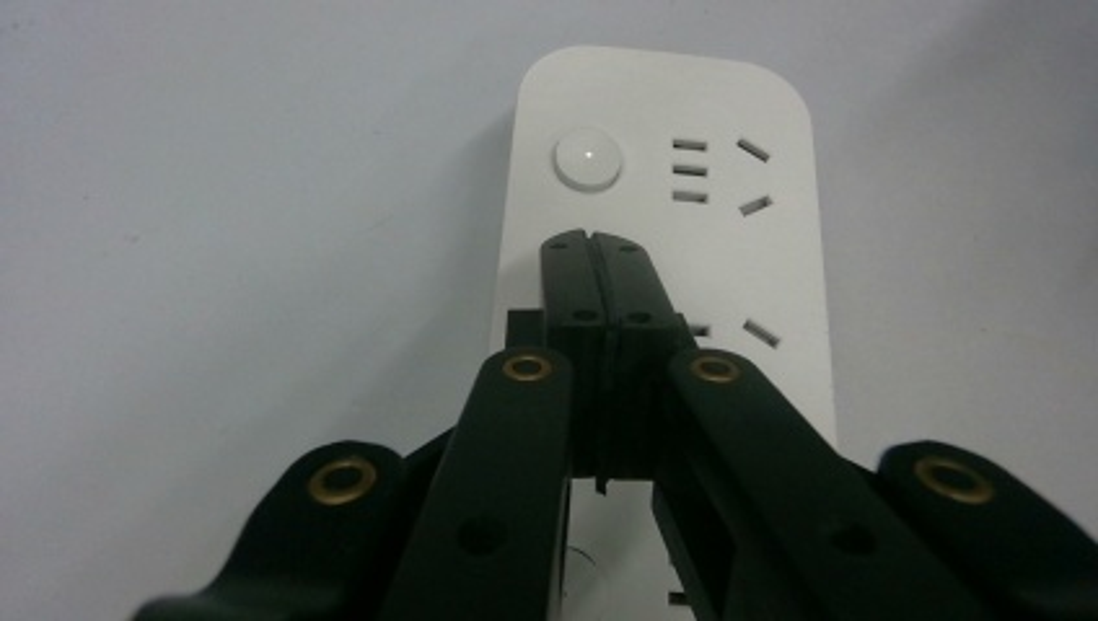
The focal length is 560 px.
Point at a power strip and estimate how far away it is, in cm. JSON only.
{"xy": [661, 148], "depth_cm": 12.4}
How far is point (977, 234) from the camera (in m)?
0.157
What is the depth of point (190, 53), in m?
0.161
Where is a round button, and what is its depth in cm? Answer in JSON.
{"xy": [583, 153], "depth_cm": 12.1}
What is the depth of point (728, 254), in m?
0.118
